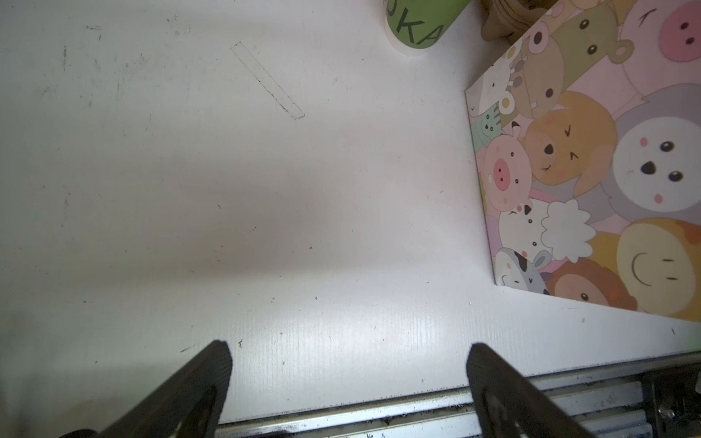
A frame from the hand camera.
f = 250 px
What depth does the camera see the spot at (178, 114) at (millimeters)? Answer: 221 millimeters.
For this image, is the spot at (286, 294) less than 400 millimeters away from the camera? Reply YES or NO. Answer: YES.
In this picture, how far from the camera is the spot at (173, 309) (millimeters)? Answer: 207 millimeters.
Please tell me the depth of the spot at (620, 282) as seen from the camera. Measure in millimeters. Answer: 162 millimeters.
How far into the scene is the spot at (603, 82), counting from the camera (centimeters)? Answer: 16 centimeters.
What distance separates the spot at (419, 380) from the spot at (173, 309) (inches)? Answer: 9 inches.
